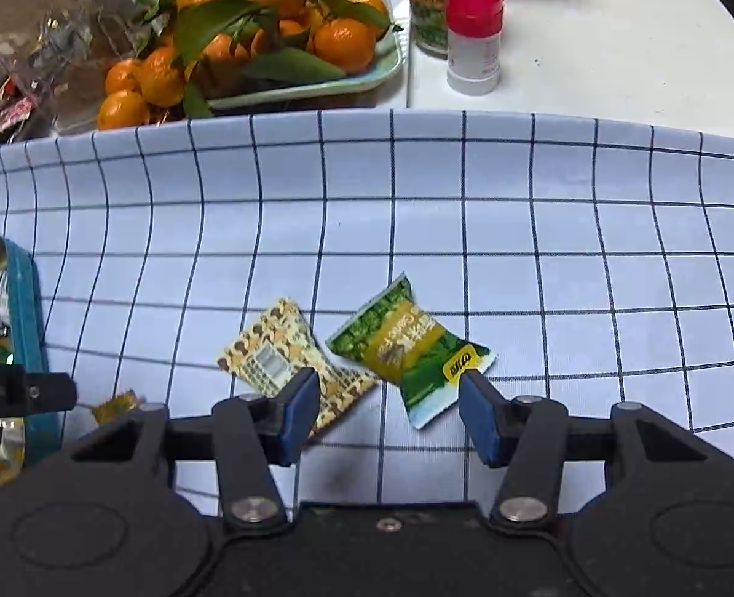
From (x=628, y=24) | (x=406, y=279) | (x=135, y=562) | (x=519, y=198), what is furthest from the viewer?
(x=628, y=24)

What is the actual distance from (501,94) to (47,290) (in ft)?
1.227

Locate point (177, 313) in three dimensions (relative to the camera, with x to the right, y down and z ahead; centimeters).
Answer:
(-11.7, 1.1, 26.7)

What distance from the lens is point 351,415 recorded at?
0.750 ft

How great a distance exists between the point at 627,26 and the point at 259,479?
45.8 cm

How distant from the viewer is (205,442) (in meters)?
0.088

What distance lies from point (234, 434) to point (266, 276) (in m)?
0.194

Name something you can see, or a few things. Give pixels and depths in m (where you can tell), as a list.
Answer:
- tan patterned packet (288, 361)
- small red-capped bottle (474, 35): 0.255 m

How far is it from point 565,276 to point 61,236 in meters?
0.360

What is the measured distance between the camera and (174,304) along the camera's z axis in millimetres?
269

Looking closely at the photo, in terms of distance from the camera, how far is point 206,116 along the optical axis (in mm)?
267

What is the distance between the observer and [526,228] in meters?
0.255

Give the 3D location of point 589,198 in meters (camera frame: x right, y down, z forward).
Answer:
(0.137, -0.060, 0.254)

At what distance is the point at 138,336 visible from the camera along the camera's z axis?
26.5cm

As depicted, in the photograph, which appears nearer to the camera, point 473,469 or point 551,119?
point 473,469

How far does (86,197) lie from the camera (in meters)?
0.295

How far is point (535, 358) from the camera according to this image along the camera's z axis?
226mm
